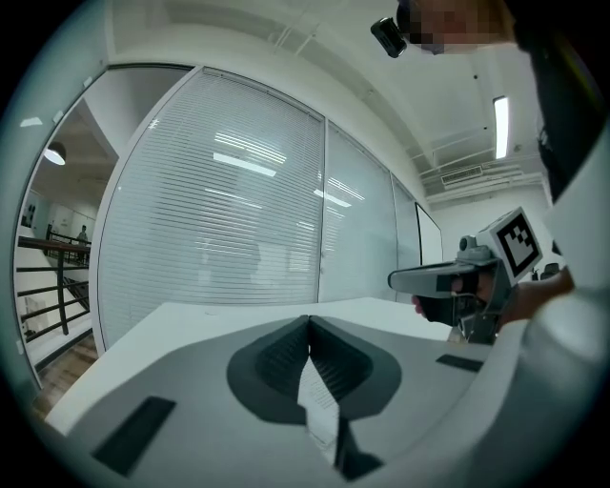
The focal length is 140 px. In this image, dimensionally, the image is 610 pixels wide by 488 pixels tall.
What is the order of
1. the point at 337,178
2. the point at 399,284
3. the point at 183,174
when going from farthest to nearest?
the point at 337,178, the point at 183,174, the point at 399,284

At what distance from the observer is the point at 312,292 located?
779 mm

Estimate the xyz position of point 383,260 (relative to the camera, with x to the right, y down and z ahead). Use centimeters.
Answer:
(73.1, 16.2, 123.0)

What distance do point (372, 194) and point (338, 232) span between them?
64.5cm

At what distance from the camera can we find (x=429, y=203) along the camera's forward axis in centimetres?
274.9

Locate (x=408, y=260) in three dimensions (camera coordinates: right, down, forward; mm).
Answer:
(1319, 222, 1592)

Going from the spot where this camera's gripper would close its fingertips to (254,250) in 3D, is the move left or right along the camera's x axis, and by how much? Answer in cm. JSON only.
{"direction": "left", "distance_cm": 23.7}

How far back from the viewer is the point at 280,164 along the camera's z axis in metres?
0.764

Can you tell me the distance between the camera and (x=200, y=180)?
1.751 feet

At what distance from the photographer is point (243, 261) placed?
0.606 metres

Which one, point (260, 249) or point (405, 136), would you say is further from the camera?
point (405, 136)

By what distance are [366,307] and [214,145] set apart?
3.826ft

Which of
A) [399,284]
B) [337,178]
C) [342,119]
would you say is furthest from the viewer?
[342,119]

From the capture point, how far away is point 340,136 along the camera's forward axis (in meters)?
1.137

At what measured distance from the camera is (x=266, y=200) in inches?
27.42

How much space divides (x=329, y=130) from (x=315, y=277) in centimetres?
122.9

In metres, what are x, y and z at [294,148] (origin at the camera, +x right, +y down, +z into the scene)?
(-0.069, -0.616, 0.829)

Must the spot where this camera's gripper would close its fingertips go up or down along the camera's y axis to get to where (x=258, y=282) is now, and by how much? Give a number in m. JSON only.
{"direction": "down", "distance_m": 0.128}

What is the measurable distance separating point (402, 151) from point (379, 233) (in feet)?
7.462

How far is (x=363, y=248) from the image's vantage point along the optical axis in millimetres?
1073

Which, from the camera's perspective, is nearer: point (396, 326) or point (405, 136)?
point (396, 326)

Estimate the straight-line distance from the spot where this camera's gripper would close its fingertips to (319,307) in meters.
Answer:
0.639

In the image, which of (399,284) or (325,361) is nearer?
(325,361)

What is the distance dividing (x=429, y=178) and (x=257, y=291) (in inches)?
161.07

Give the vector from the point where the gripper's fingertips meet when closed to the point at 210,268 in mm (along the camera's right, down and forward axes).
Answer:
(-398, 50, 417)

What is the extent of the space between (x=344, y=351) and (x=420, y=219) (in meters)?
1.440

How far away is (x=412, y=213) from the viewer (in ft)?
6.254
